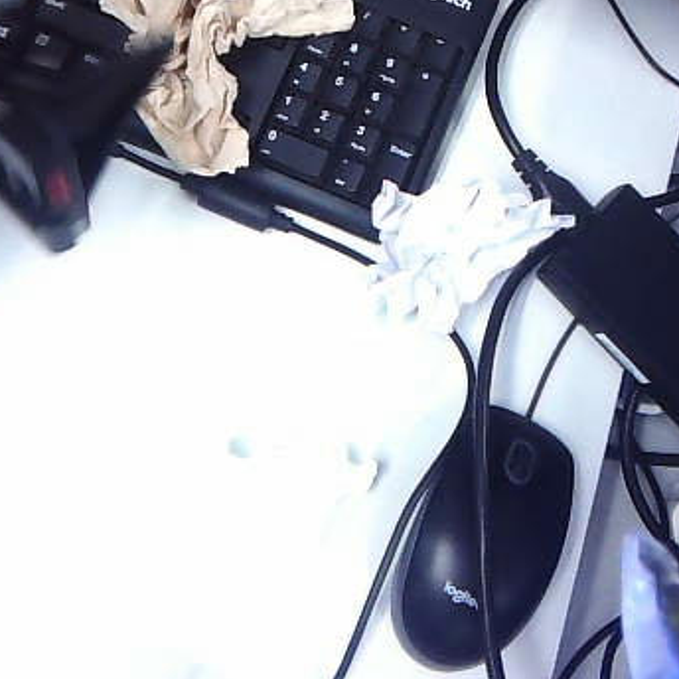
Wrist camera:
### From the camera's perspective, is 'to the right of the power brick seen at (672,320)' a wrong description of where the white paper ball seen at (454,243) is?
yes

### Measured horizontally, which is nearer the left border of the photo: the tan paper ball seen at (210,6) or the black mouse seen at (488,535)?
the tan paper ball

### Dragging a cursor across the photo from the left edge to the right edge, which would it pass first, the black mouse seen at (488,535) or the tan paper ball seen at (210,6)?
the tan paper ball

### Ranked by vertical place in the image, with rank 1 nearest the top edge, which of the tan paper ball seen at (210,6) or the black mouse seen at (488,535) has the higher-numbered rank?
the black mouse

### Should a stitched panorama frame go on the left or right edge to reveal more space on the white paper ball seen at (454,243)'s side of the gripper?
right

